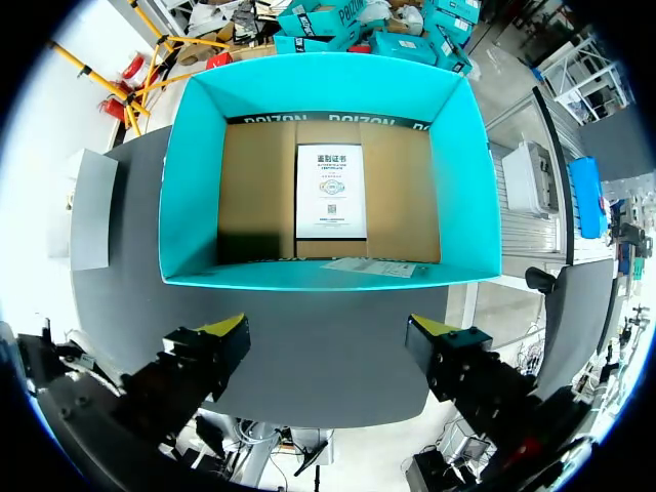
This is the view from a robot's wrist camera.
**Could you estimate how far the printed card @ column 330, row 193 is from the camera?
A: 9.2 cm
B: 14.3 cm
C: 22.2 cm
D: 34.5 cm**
D

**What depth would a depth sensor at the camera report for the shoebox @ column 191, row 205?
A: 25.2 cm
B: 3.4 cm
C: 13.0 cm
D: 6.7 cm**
A

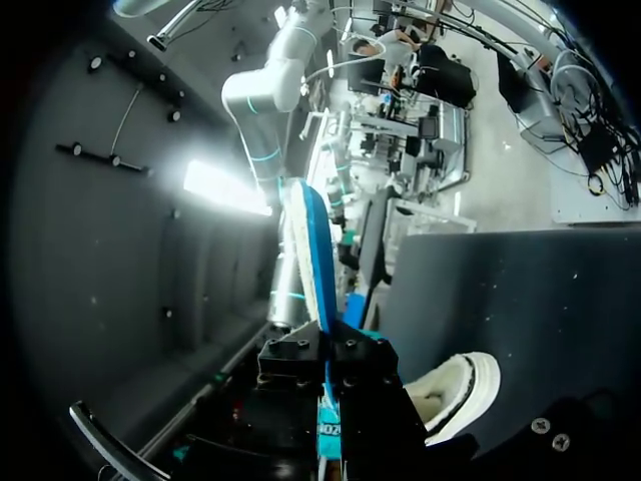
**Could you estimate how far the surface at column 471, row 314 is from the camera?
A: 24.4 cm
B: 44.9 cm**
A

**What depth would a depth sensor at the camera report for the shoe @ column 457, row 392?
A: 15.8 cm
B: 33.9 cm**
A

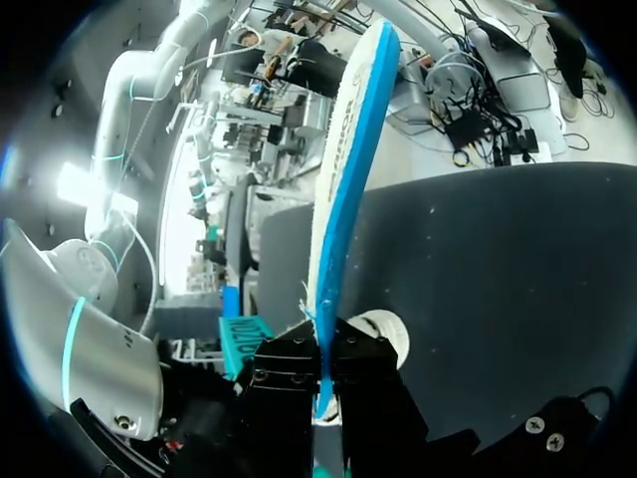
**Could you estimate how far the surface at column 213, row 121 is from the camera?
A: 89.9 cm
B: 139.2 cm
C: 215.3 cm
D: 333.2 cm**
B

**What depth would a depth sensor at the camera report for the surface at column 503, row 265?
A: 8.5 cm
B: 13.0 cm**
B

